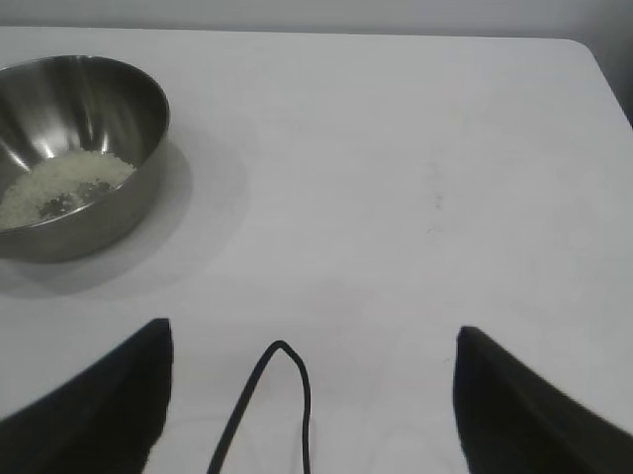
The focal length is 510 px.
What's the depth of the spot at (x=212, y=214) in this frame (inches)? Somewhere near 17.5 inches.
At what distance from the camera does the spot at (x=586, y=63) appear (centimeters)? The spot at (x=586, y=63) sits about 58.0 centimeters away.
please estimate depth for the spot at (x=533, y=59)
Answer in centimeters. About 58.9 centimeters.
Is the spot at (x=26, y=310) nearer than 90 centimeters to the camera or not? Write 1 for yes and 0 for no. 1
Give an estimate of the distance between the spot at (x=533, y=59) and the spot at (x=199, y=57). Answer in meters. Estimated: 0.393 meters.
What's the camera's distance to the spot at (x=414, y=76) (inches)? I'd say 22.7 inches.
